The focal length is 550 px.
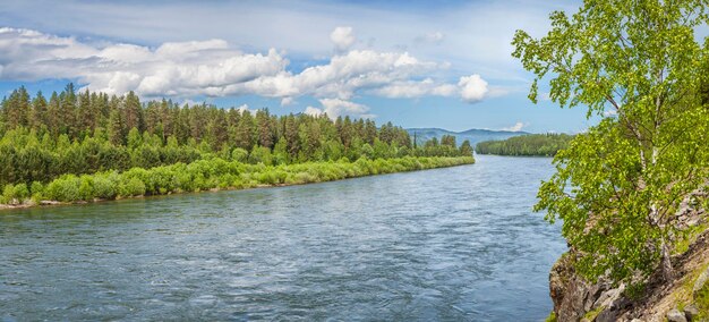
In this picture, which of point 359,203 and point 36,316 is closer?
point 36,316

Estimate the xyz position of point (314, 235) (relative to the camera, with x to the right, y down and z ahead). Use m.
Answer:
(-3.63, 6.70, 49.34)

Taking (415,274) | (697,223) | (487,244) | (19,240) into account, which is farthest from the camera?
(19,240)

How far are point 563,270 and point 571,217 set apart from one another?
7.87 m

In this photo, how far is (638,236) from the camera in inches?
538

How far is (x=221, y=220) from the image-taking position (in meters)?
62.0

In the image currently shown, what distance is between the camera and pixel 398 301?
2812 centimetres

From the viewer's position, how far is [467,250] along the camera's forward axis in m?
40.1

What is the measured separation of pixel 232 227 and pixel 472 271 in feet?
98.6

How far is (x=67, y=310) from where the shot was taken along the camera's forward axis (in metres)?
28.0

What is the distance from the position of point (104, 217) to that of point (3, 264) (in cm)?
2991

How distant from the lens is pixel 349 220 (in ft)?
191

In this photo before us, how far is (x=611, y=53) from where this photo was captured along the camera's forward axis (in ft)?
50.0

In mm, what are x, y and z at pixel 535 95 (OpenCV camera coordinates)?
(5670, -2044, 17141)

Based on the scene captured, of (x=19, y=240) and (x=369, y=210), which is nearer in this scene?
(x=19, y=240)

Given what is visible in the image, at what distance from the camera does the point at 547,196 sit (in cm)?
1505

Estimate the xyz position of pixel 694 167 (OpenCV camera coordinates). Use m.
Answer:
(8.28, 0.15, 13.29)

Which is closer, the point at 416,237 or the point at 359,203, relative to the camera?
the point at 416,237

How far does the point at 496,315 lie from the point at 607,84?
13.7 m

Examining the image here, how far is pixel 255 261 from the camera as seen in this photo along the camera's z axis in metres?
39.0

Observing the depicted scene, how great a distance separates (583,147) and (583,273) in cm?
369

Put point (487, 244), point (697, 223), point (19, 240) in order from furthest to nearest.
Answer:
point (19, 240) > point (487, 244) > point (697, 223)

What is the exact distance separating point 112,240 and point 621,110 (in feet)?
150
